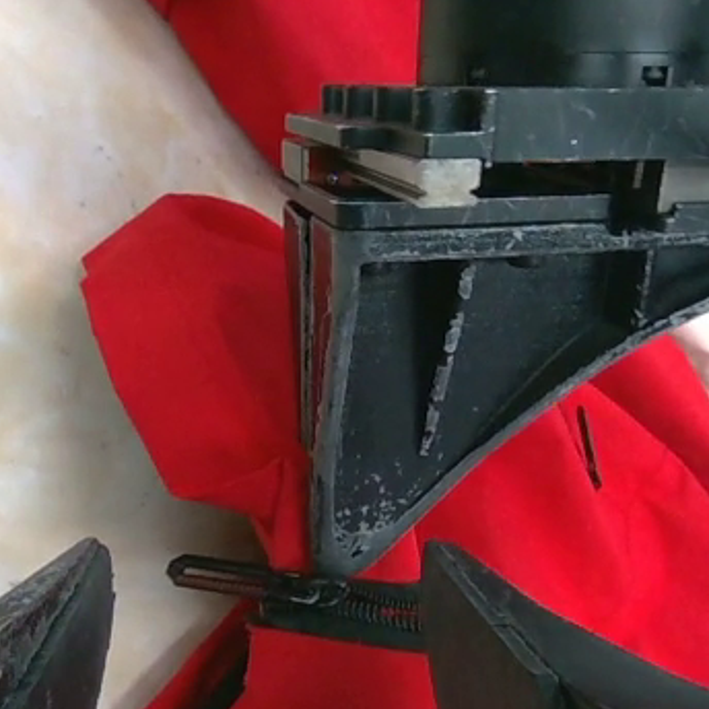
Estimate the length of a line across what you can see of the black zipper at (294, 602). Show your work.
True span ≈ 1.3 cm
Edges: (291, 630), (299, 573)
Apparent span = √((299 - 291)² + (630 - 573)²) = 58 px
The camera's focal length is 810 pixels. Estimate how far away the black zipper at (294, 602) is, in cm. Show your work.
Depth = focal length × true span / apparent span = 810 × 1.3 / 58 = 18.2 cm
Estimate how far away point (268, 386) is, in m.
0.178
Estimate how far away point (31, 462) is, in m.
0.231
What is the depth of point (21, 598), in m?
0.111
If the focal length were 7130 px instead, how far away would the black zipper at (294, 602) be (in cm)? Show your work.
Depth = focal length × true span / apparent span = 7130 × 1.3 / 58 = 159.8 cm
